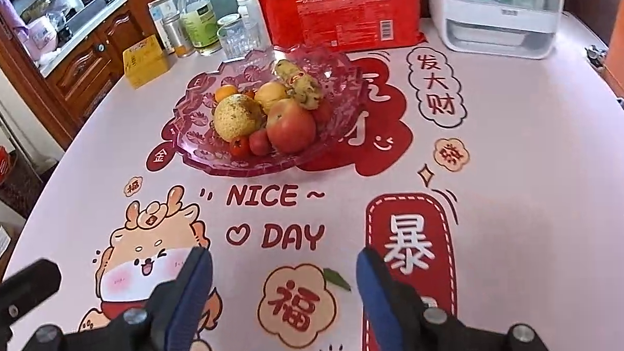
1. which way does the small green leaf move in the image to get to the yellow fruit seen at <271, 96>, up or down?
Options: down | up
up
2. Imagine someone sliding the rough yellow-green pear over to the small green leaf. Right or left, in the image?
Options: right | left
right
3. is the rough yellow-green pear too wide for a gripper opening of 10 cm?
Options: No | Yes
No
